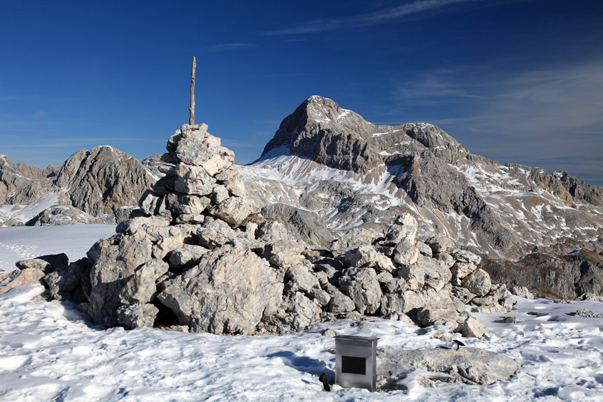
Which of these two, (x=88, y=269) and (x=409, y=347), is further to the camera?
(x=88, y=269)

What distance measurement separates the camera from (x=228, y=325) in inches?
456

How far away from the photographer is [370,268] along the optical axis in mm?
14945

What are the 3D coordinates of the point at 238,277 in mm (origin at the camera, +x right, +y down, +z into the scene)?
(-1941, 2352, 12141)

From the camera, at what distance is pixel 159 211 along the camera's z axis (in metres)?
16.0

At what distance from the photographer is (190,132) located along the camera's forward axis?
17.1m

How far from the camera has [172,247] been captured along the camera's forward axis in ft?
45.3

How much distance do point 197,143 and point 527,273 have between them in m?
37.8

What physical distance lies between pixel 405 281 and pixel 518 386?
21.0 feet

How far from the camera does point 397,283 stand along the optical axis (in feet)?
47.5

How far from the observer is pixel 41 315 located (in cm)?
1201

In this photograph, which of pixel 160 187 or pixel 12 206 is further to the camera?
pixel 12 206

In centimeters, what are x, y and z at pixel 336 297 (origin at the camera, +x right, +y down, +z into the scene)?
(124, 338, 1392)

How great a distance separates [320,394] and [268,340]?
11.7ft

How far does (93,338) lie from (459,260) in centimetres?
1439

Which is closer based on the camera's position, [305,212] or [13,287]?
[13,287]

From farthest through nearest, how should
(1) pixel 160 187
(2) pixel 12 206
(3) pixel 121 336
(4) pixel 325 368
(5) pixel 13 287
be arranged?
(2) pixel 12 206
(1) pixel 160 187
(5) pixel 13 287
(3) pixel 121 336
(4) pixel 325 368

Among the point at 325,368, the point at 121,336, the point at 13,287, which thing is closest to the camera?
the point at 325,368

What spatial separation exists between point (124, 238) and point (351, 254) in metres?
8.26

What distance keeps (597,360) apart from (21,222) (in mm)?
75571

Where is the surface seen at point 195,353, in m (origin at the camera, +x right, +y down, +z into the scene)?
(-2.65, 3.80, 9.87)

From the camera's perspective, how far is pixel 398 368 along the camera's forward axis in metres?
9.29

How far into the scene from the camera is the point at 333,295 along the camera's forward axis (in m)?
14.0
